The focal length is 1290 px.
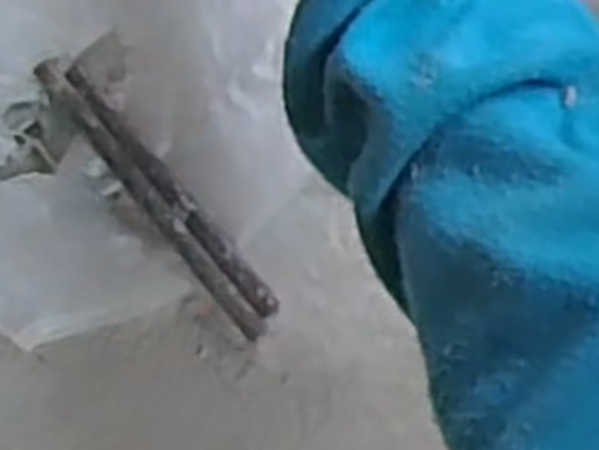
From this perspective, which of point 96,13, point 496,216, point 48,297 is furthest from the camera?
point 96,13

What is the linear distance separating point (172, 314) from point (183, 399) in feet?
0.10

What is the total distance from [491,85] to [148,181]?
18.7 centimetres

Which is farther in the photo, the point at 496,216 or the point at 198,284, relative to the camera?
the point at 198,284

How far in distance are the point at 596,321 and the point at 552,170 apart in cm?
3.8

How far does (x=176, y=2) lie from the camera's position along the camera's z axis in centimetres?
45.8

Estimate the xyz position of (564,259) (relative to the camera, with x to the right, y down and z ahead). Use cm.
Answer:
(5.2, 0.7, 25.7)

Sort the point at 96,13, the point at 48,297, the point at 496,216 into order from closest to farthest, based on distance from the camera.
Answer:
the point at 496,216
the point at 48,297
the point at 96,13

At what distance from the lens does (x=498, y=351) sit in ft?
0.85

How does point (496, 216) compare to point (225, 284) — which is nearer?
point (496, 216)

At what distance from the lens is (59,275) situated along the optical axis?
419 mm

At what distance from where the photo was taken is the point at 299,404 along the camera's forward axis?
440mm

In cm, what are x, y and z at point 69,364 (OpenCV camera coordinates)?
(-7.8, 4.7, 43.4)

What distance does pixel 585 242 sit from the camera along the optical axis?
25.8 centimetres

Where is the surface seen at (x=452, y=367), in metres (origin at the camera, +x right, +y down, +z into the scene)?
(0.031, 0.029, 0.267)

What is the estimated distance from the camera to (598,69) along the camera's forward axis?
289 millimetres

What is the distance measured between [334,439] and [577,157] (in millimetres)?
192

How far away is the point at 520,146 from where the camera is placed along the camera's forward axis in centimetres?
27.7

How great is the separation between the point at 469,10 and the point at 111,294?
174mm

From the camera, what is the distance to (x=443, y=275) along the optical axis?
273 mm

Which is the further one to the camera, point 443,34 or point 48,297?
point 48,297

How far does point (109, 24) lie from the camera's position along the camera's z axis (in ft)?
1.49

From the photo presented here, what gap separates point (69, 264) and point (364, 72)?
6.58 inches
